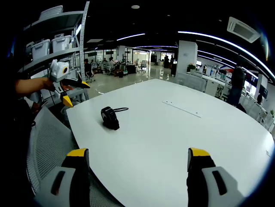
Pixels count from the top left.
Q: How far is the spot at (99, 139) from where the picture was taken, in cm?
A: Its depth is about 33.7 cm.
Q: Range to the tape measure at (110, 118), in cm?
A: 37.0 cm.
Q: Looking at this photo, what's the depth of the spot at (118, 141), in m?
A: 0.335 m from the camera.
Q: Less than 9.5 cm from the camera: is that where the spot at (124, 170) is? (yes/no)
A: No.
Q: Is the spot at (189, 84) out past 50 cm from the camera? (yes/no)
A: Yes.
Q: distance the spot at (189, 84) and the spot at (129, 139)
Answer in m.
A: Around 1.052 m.
